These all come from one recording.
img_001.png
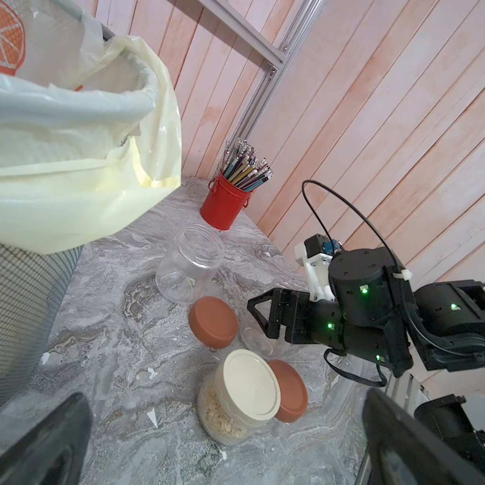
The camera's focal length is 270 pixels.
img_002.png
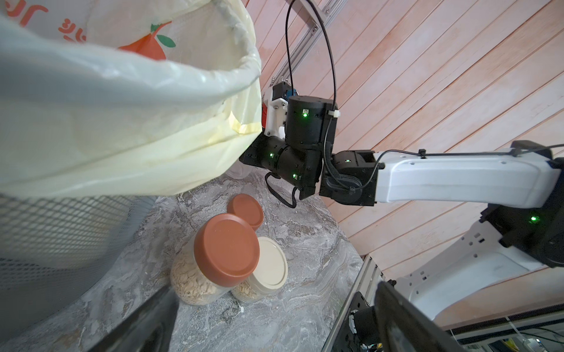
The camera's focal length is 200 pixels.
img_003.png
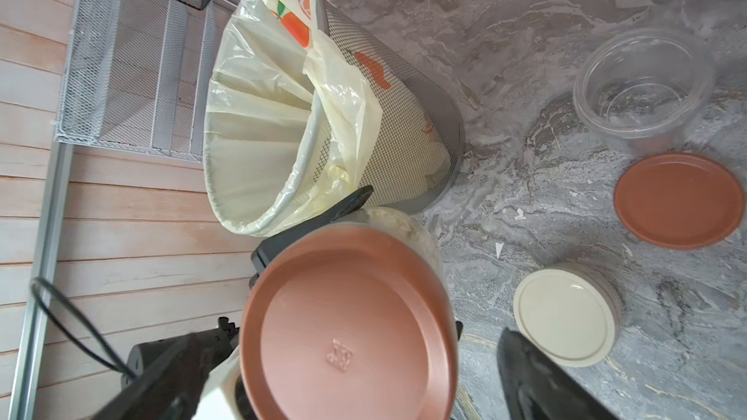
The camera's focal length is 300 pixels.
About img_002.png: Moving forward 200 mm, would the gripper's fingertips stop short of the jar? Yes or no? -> No.
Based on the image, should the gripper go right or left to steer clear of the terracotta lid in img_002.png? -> Right.
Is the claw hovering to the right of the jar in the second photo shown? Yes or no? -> Yes.
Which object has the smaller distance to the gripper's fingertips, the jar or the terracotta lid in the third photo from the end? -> The jar.
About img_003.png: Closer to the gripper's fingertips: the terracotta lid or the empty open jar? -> The terracotta lid.
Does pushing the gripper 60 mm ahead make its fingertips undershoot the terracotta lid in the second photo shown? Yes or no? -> Yes.
